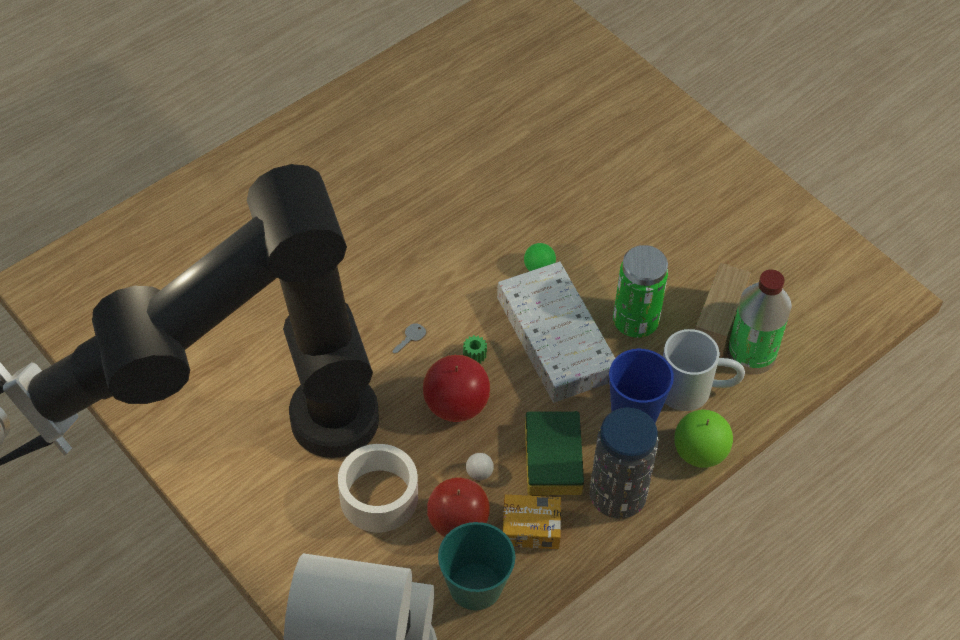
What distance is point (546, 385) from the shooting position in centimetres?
204.7

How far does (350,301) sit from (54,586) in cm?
98.6

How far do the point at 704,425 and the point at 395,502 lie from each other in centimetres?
38.4

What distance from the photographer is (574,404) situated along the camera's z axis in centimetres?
204.3

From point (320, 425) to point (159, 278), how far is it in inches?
13.43

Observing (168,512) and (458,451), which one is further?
(168,512)

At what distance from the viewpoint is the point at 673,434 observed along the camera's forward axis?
2.020m

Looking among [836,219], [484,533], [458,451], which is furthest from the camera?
[836,219]

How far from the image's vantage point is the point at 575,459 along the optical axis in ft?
6.433

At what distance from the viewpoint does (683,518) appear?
2.879 metres

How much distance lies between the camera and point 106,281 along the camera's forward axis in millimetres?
2142

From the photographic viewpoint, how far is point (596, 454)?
187.7 centimetres

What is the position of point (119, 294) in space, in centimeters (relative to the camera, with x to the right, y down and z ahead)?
(-37.1, -2.6, 165.8)

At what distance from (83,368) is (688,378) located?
2.412 ft

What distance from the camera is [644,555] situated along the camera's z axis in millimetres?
2835

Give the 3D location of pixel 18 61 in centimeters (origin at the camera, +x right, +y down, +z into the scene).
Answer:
(-100.1, -56.0, 349.8)

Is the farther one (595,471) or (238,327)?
(238,327)

